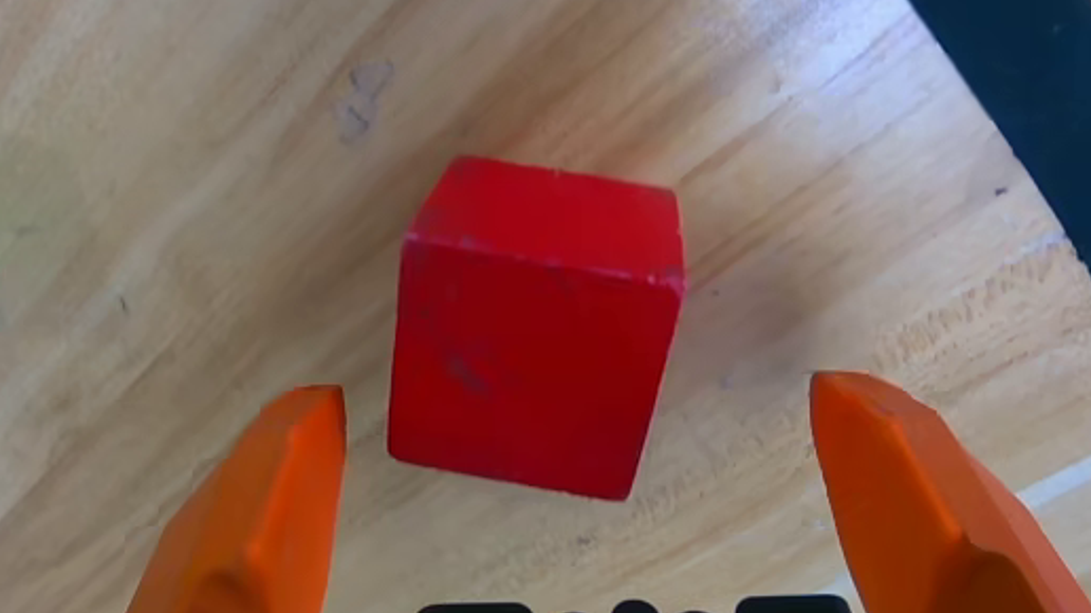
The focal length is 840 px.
| width across the red cube near 542,277 | 1.5in. |
| measured depth of the red cube near 542,277 | 4.5in. |
